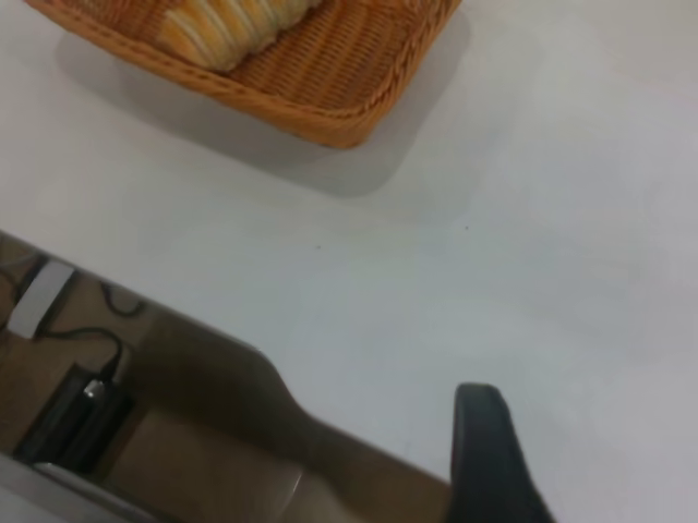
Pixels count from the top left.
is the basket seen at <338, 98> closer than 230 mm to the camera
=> nope
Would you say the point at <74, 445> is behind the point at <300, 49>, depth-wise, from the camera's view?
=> yep
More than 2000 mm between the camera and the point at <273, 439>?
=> nope
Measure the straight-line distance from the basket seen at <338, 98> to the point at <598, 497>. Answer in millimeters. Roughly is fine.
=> 331
